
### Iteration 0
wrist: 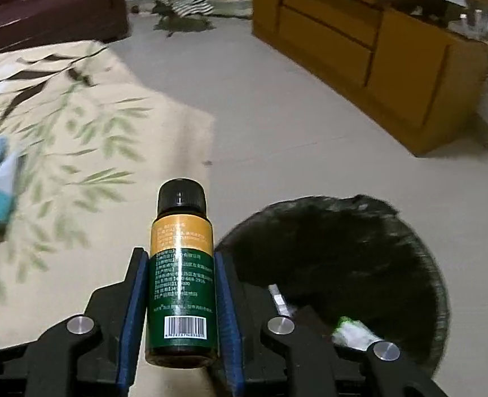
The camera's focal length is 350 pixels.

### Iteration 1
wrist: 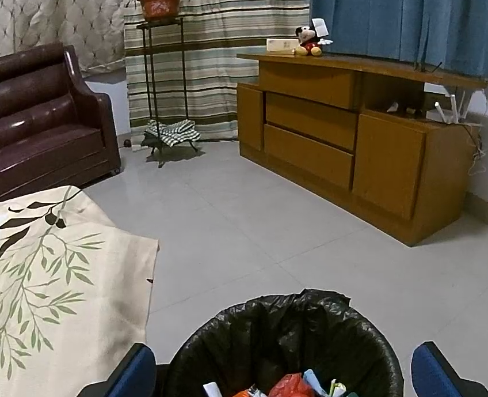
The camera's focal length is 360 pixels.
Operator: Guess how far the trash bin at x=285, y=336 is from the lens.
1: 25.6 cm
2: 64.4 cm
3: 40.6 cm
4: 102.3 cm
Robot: 3
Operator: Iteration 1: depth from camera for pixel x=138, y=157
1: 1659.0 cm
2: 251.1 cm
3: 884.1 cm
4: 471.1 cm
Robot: 2
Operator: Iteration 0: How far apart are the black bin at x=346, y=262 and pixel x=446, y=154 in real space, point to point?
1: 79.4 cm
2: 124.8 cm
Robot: 2
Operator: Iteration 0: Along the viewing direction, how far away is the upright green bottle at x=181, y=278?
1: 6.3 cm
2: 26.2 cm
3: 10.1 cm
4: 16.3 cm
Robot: 3
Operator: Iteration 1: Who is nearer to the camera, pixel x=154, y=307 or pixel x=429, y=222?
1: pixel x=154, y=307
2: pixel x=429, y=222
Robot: 1
